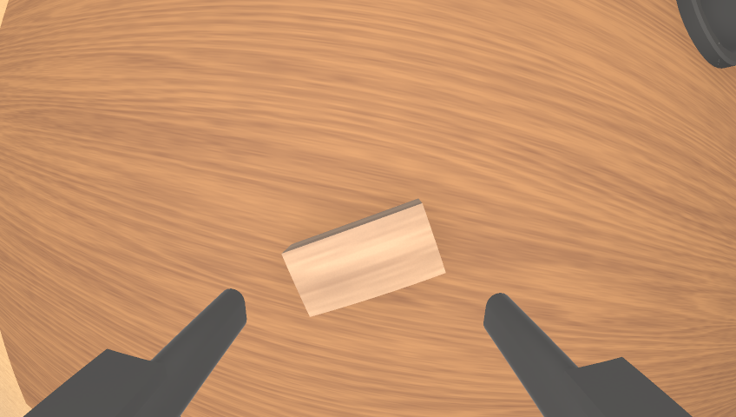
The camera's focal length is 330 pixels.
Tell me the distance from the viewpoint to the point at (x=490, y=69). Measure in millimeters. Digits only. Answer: 167
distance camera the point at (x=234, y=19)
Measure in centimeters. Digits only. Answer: 16.9
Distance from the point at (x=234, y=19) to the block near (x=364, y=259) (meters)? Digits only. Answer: 0.162
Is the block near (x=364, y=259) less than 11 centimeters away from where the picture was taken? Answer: no
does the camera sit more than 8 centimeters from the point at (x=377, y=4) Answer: yes
